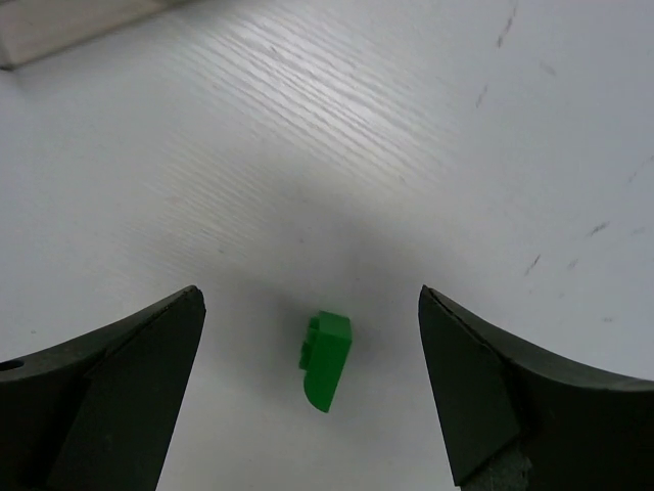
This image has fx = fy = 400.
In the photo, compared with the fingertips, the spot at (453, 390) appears lower.
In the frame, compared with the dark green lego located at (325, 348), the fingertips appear higher.
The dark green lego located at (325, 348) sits 8cm from the gripper's fingertips.
